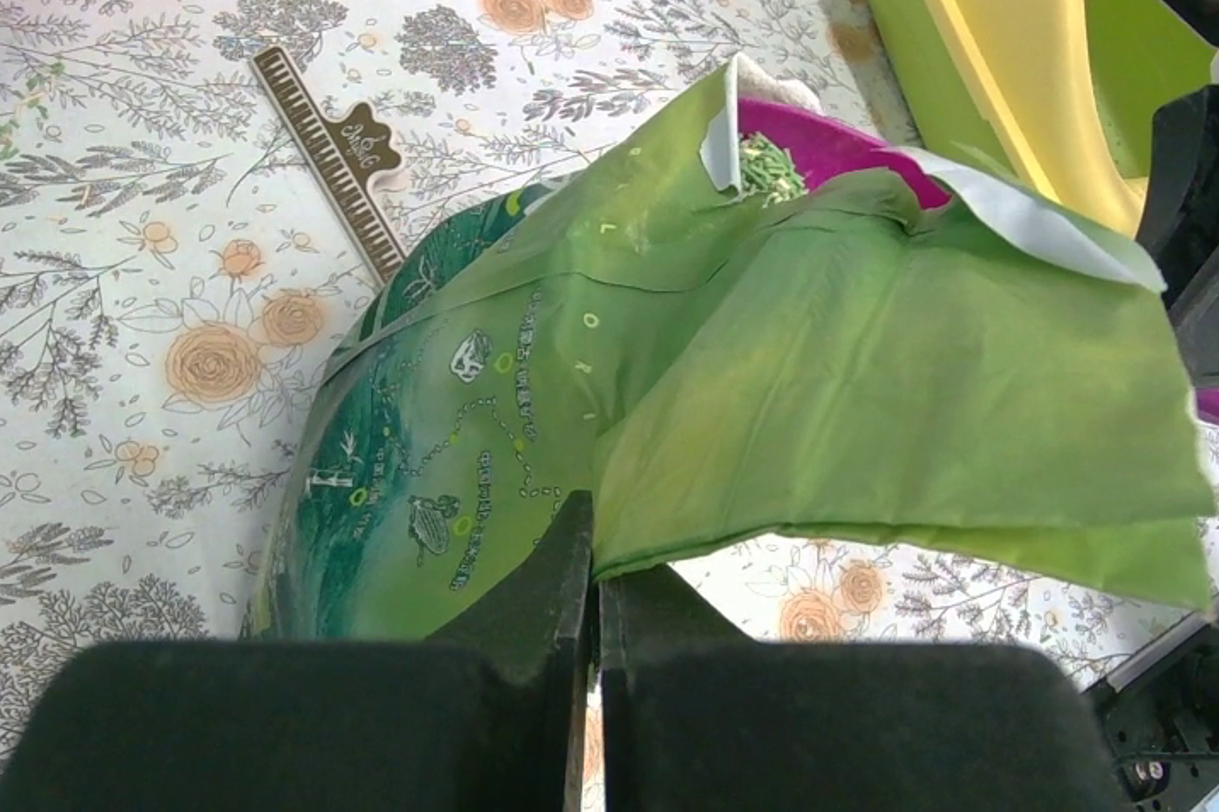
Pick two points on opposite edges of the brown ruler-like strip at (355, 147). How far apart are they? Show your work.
True span ≈ 4.4 cm
Edges: (315, 172), (388, 128)
Span in the image = √((388 − 315)² + (172 − 128)²) = 85 px
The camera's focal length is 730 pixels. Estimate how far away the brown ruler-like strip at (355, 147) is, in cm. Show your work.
Distance from the camera = focal length × true span ÷ span in the image = 730 × 4.4 ÷ 85 = 37.8 cm
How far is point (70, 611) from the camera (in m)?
0.288
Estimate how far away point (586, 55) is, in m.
0.464
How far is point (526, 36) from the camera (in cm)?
45.2
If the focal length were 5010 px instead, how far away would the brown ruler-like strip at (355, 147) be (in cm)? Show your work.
Distance from the camera = focal length × true span ÷ span in the image = 5010 × 4.4 ÷ 85 = 259.3 cm
